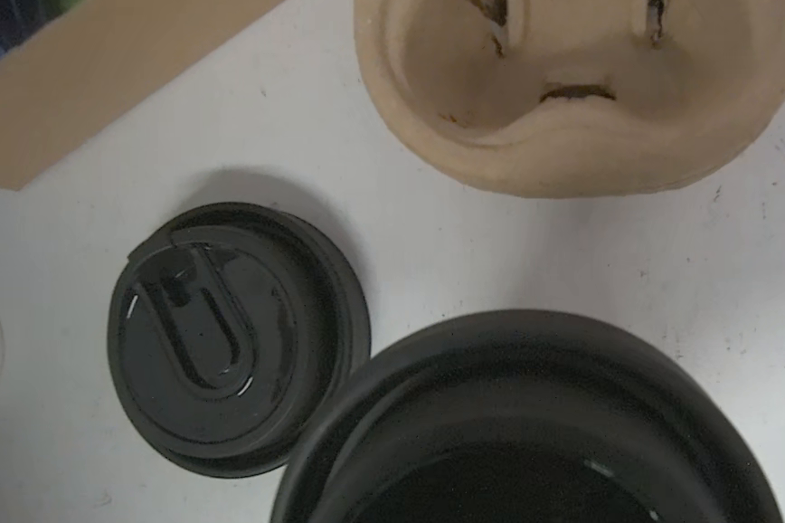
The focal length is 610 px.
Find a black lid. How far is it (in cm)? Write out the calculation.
Location: (238, 309)
Opposite edges: (144, 437), (312, 227)
Apparent size = √((312 - 144)² + (437 - 227)²) = 269 px
Physical size ≈ 8.6 cm
Distance from the camera = focal length × physical size / apparent size = 610 × 8.6 / 269 = 19.5 cm
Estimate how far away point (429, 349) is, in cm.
9.6
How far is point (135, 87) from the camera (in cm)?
22.2
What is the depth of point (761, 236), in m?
0.195
